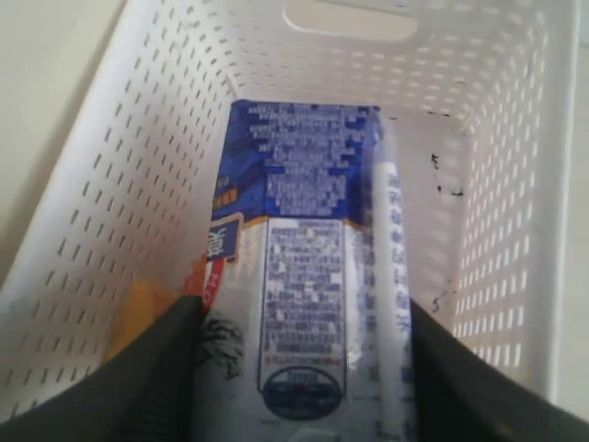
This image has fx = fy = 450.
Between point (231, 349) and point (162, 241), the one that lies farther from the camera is point (162, 241).
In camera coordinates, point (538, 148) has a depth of 13.4cm.
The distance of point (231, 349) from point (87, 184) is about 9.3cm.
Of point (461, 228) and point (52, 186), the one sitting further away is point (461, 228).
